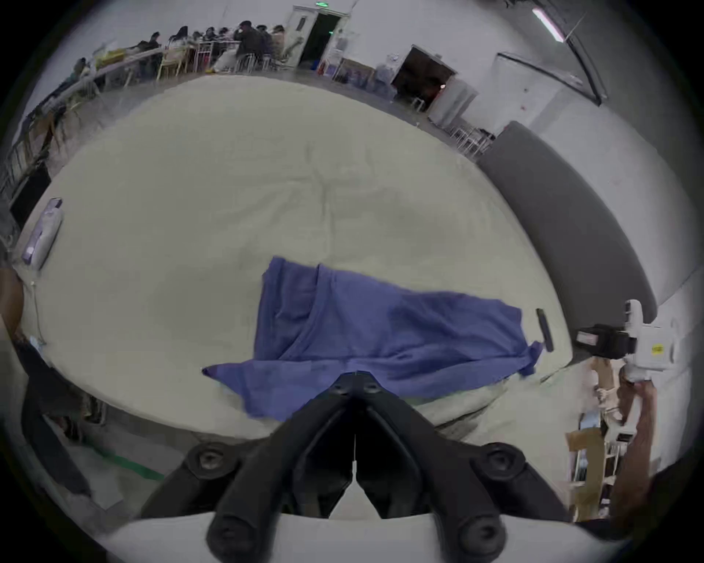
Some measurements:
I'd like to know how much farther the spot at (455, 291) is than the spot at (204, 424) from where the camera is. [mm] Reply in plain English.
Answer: Something like 213 millimeters.
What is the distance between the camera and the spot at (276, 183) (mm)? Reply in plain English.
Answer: Its depth is about 323 millimeters.
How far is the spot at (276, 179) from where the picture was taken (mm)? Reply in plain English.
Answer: The depth is 329 millimeters.
